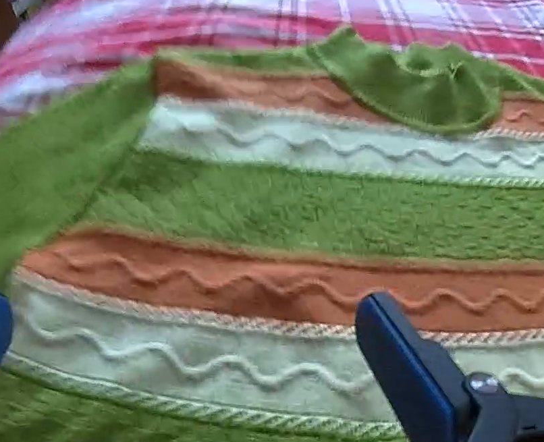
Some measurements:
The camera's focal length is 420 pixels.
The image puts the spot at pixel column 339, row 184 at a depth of 203 mm.
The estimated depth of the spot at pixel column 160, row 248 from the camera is 174 mm.
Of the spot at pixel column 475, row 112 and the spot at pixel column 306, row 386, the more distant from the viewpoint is the spot at pixel column 475, row 112.
